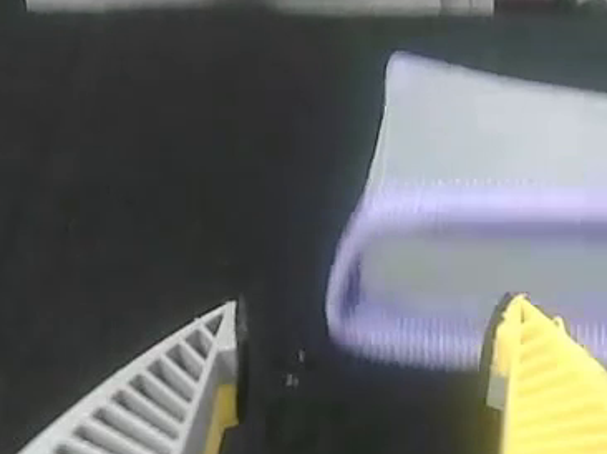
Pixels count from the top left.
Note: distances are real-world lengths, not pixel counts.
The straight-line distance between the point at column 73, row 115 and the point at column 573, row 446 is 0.26 meters.
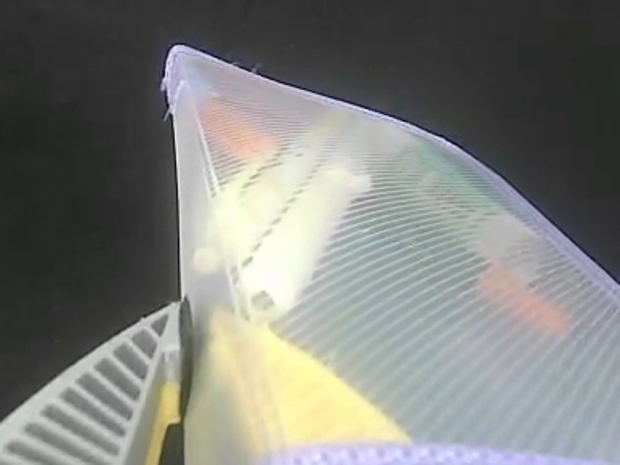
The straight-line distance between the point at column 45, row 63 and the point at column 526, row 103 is 0.19 meters.
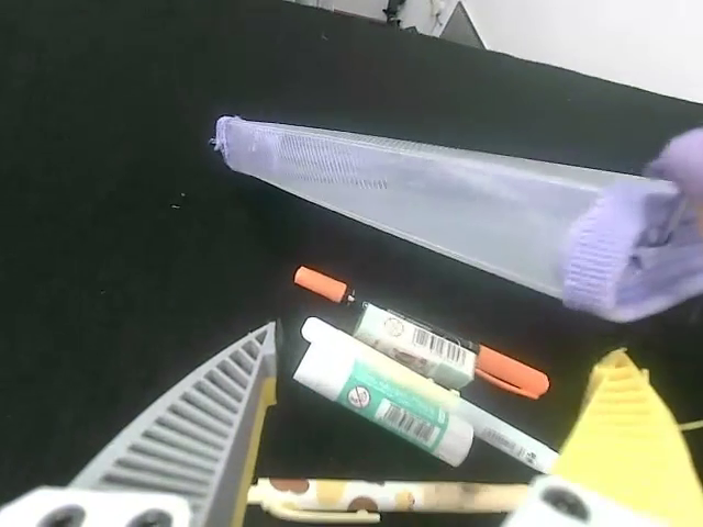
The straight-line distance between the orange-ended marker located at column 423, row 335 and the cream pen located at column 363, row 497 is 0.07 meters.
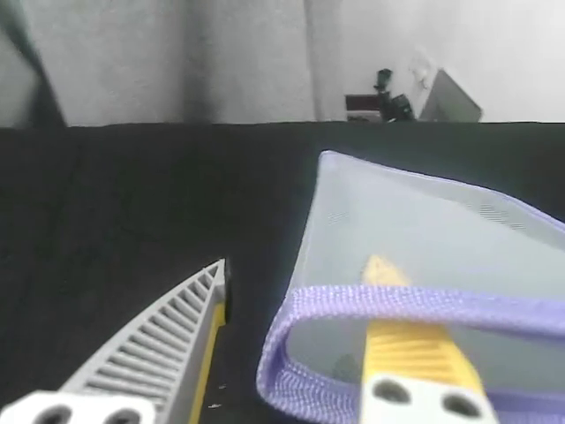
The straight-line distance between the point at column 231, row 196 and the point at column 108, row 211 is 0.08 meters.
